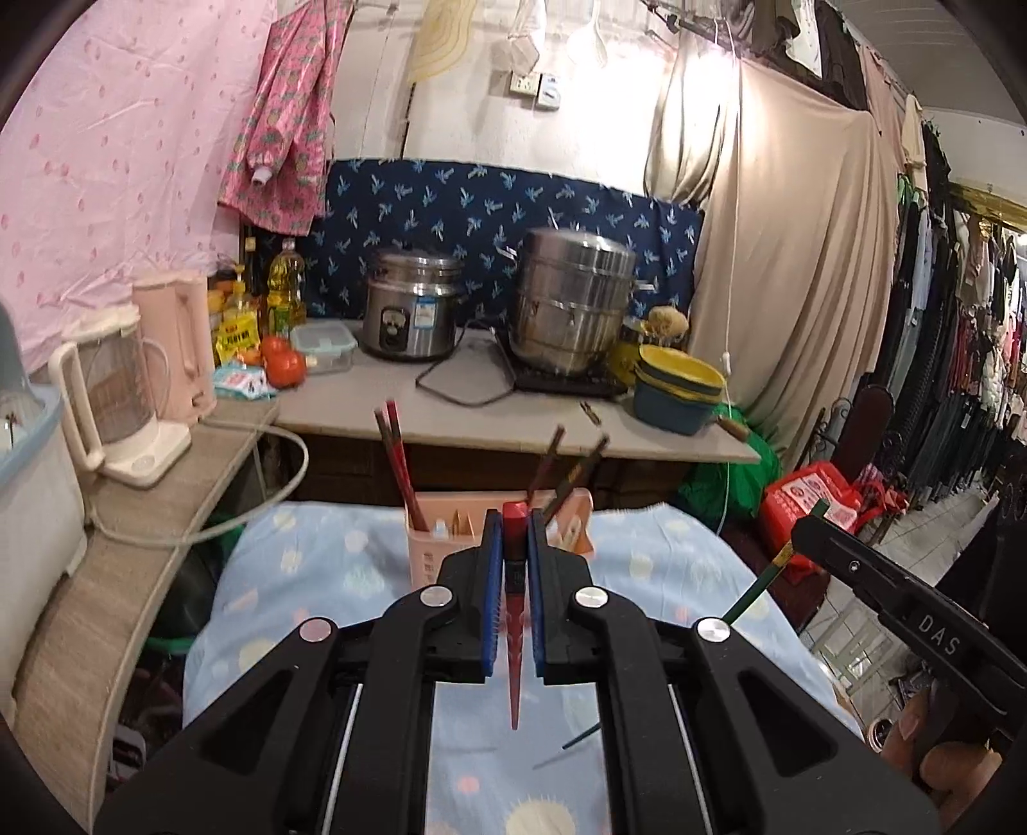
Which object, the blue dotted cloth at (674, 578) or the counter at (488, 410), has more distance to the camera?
counter
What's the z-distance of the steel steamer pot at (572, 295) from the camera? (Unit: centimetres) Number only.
81.2
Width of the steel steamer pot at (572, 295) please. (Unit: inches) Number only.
10.6
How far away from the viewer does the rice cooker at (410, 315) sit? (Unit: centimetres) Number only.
86.3
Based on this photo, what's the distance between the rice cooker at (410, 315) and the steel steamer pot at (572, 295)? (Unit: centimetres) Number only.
36.6
